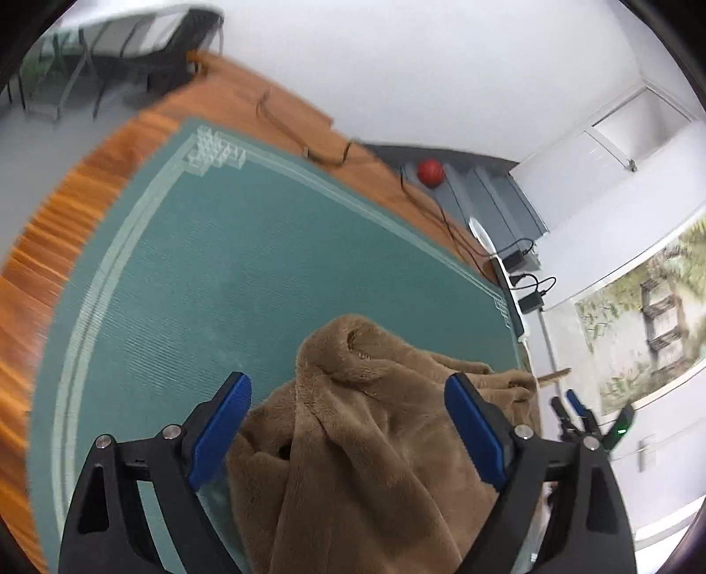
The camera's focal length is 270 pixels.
Can you tell how far the surface at 232,216 is from the camera, in meters? Format: JSON

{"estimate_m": 0.250}

What is the distance between the camera and the surface at 404,227, in meters? Format: JSON

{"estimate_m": 0.466}

The surface at 280,429 or the surface at 370,115, farther from camera? Format: JSON

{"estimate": "surface at 370,115"}

